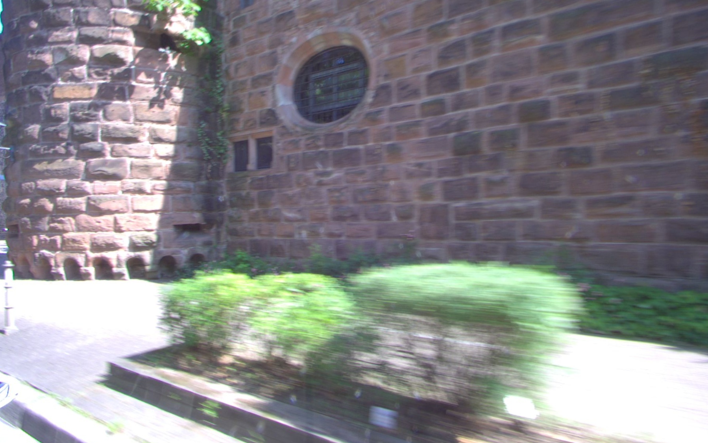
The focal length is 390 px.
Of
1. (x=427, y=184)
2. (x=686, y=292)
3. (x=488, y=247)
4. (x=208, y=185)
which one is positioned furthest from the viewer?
(x=208, y=185)

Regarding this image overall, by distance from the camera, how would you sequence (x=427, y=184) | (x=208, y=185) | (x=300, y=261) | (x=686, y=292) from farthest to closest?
(x=208, y=185), (x=300, y=261), (x=427, y=184), (x=686, y=292)

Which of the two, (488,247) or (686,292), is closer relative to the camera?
(686,292)

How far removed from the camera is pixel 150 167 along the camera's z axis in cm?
960

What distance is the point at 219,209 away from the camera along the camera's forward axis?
10.5 meters

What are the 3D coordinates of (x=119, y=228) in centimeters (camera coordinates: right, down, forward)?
(-567, 17, 944)

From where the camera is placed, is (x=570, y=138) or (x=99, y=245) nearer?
(x=570, y=138)

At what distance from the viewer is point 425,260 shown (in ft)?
24.9

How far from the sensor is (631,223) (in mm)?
5826

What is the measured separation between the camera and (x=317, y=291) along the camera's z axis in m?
7.30

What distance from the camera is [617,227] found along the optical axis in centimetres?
590

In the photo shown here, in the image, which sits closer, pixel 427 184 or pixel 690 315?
pixel 690 315

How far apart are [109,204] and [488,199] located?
8586 mm

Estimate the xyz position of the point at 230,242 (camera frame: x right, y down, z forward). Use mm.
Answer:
(-3386, 548, 10621)

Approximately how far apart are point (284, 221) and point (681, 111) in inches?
305

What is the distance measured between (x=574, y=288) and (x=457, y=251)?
7.35 ft

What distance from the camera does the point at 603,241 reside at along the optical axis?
6.02 m

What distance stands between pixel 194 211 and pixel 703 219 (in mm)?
10238

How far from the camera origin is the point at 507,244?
22.3 ft

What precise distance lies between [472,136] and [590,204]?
2.24 m

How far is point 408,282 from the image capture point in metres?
6.53

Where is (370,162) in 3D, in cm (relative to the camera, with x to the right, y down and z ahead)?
(36, -121, 826)

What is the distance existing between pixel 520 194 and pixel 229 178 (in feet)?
24.5
